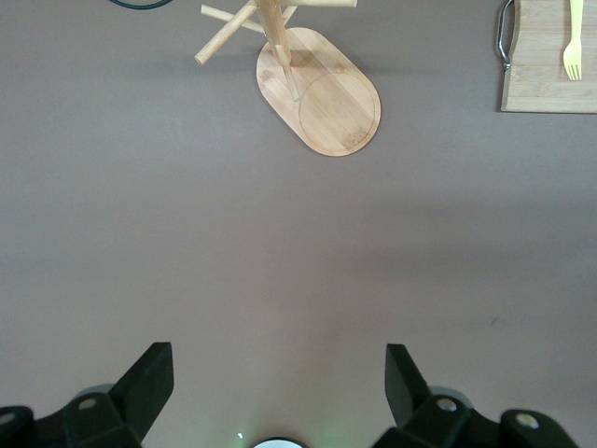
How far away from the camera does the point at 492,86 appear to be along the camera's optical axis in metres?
0.564

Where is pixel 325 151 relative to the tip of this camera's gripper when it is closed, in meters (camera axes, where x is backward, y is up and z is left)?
(-0.417, 0.185, -0.048)

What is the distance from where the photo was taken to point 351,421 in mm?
685

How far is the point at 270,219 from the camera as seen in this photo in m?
0.615

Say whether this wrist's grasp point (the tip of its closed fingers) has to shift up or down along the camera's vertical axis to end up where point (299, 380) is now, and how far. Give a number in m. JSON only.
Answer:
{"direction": "down", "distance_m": 0.221}

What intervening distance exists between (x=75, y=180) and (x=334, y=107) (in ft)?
1.483

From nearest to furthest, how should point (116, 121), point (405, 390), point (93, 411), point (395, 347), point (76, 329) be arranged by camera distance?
1. point (93, 411)
2. point (405, 390)
3. point (395, 347)
4. point (116, 121)
5. point (76, 329)

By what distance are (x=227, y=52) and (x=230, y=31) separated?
263 mm

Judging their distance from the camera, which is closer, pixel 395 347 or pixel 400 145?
pixel 395 347

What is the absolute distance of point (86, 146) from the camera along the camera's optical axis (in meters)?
0.599

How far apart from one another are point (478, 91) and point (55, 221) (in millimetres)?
740

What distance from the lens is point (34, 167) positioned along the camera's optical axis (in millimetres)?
608

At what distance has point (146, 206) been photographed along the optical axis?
616 millimetres

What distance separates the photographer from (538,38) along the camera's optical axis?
21.03 inches

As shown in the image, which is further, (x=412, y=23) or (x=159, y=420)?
(x=159, y=420)

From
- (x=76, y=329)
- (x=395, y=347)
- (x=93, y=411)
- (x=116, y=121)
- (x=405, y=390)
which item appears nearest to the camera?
(x=93, y=411)

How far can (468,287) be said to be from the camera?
24.70 inches

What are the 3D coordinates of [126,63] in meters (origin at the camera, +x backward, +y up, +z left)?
(-0.573, 0.262, 0.280)

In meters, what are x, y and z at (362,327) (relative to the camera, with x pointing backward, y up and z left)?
(-0.647, -0.178, -0.109)

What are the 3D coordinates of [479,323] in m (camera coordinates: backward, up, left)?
(-0.640, -0.170, -0.318)

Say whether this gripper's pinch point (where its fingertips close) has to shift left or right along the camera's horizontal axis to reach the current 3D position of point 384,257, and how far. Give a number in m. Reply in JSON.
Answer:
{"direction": "right", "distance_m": 0.153}

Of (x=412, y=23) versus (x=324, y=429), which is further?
(x=324, y=429)

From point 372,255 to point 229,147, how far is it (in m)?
0.301

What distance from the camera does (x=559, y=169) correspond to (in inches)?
23.05

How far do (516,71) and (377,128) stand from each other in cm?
22.1

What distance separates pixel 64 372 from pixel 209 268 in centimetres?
35.7

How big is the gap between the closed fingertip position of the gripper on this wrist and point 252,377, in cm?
55.8
